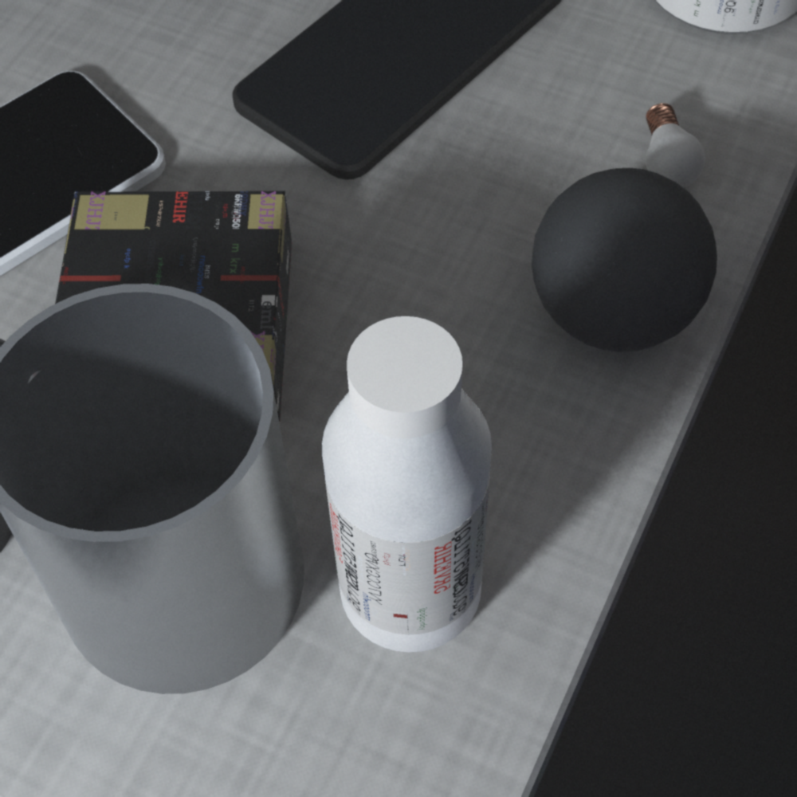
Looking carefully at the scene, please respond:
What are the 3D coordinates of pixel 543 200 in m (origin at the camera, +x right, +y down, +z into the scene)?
(0.059, -0.081, 0.569)

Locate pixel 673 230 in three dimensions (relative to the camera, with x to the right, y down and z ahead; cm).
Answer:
(9.4, -5.8, 48.0)

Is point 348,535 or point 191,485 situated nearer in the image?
point 348,535

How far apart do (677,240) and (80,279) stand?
21.5 cm

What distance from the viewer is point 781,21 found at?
2.016ft

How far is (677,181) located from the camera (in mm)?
558

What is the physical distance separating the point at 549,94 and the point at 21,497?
0.979ft

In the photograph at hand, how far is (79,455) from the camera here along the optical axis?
0.461 meters

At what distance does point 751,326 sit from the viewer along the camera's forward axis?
1.442 m

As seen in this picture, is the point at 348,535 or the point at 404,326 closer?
the point at 404,326

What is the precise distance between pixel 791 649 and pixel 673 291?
0.853m

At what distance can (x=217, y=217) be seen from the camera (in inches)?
20.67

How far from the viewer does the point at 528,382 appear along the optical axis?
0.522m

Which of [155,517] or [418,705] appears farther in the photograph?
[155,517]

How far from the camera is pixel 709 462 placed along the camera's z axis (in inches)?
53.42

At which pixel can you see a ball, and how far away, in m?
(624, 259), 0.477 m

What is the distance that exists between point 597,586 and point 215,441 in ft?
0.457

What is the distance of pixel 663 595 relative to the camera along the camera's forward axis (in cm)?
128.3
